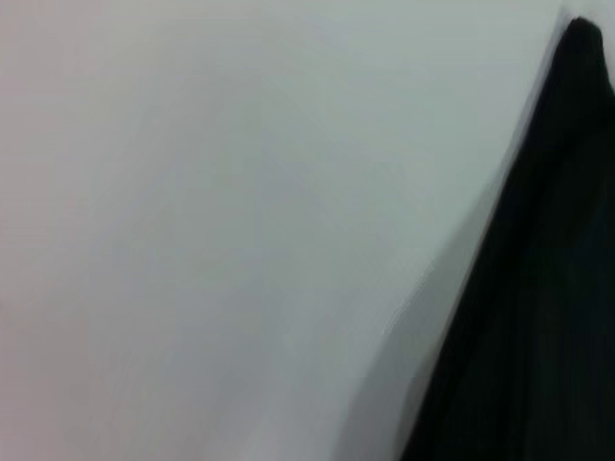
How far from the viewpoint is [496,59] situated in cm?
25.3

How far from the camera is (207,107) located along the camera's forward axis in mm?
164

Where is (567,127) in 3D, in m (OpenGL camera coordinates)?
(0.089, 0.035, -0.280)

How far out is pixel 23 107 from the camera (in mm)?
135

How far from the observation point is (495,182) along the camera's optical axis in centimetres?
24.7

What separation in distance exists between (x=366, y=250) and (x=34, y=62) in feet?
0.30

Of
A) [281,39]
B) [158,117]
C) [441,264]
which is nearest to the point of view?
[158,117]

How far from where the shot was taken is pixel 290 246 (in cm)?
17.9

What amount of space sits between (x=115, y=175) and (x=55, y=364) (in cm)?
3.4

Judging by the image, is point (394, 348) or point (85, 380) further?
point (394, 348)

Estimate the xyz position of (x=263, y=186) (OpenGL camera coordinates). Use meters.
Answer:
(-0.009, 0.009, -0.174)

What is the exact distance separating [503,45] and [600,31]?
69mm

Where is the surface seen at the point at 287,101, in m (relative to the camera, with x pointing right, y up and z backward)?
(-0.004, 0.028, -0.181)

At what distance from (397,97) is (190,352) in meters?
0.09

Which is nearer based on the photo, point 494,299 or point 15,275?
point 15,275

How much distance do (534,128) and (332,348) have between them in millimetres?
121

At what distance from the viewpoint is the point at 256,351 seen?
6.63 inches

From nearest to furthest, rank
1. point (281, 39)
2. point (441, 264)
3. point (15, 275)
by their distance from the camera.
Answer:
point (15, 275)
point (281, 39)
point (441, 264)

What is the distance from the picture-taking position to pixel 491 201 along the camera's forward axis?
0.24 meters

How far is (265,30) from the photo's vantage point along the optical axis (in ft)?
0.58

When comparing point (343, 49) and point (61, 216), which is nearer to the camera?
point (61, 216)

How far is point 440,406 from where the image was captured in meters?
0.21

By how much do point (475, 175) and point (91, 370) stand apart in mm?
136
